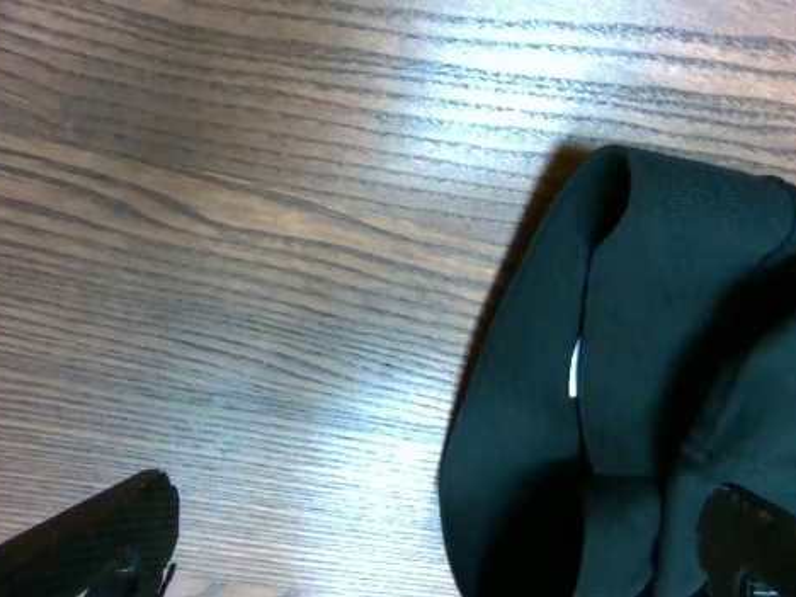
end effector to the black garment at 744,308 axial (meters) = 0.101
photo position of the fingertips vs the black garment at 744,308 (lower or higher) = lower
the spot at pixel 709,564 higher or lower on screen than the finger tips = lower
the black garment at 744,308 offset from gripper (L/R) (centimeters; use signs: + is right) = 10.5
